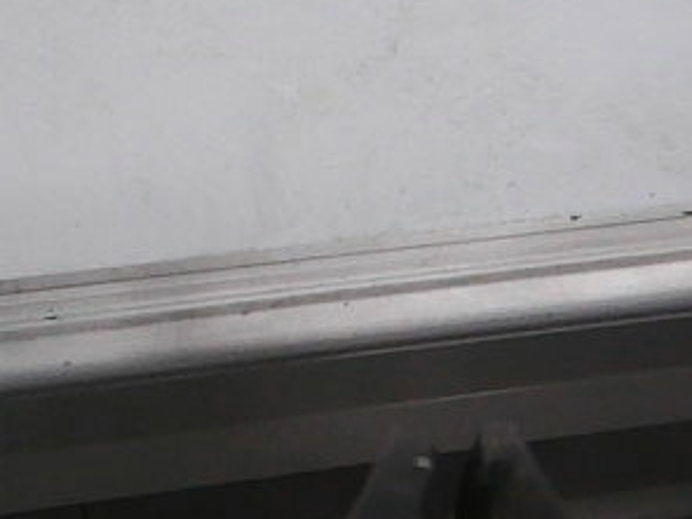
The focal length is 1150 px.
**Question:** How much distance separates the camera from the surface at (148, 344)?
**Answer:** Close to 21.2 cm.

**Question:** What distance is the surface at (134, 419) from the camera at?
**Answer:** Somewhere near 22.1 cm.

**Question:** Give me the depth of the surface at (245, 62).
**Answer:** The depth is 21.7 cm.

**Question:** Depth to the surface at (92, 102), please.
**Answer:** The surface at (92, 102) sits about 21.6 cm away.

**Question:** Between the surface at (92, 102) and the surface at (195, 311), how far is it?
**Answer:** About 4.3 cm, straight-line.

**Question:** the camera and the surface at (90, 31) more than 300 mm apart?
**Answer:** No.

